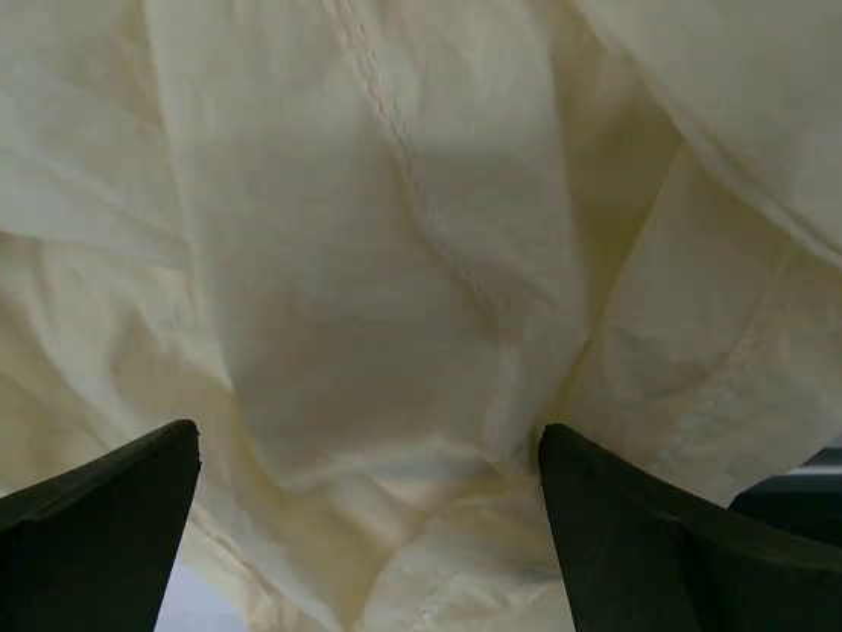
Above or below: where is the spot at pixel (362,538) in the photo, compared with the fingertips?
below
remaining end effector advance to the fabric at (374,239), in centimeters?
1.6 centimeters
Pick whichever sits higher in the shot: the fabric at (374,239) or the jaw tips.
the fabric at (374,239)
